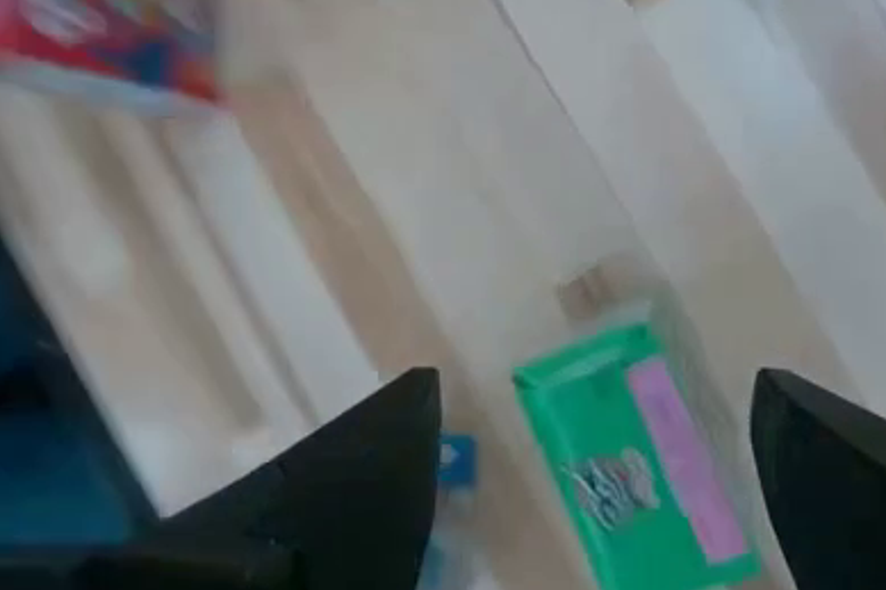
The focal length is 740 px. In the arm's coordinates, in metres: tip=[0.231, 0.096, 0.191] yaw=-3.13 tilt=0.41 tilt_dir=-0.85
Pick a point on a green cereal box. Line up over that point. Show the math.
Green cereal box: pixel (636, 459)
Going straight down, the gripper lands at: (658, 335)
Gap right in the image ≈ -0.004 m
Gap up in the image ≈ -0.031 m
Image right, in the arm's axes = (cos(yaw), sin(yaw)) = (cos(-3.13), sin(-3.13)) = (-1.000, -0.012)
Image up, in the arm's axes = (-sin(yaw), cos(yaw)) = (0.012, -1.000)
Move = gap right × image right + gap up × image up = -0.004 × (-1.000, -0.012) + (-0.031) × (0.012, -1.000) = (0.004, 0.031) m
New position = tip + move = (0.231, 0.096) + (0.004, 0.031) = (0.235, 0.127) m
Distance to move = √(0.004² + 0.031²) = 0.031 m
Lined up before moving (within 0.02 m)? 0.031 ≥ 0.02, so no
